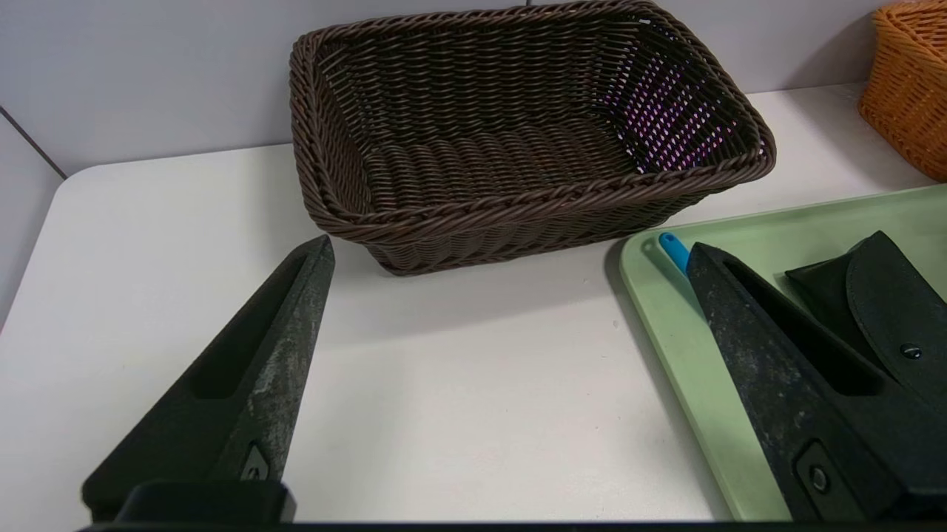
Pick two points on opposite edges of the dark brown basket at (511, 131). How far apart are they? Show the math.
Real size: about 29.6 cm
Edges: (297, 162), (740, 92)
Size in pixels = sqrt((740 - 297)^2 + (162 - 92)^2) = 448 px
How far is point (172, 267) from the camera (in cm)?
35.3
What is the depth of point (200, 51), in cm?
35.3
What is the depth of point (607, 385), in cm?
31.0
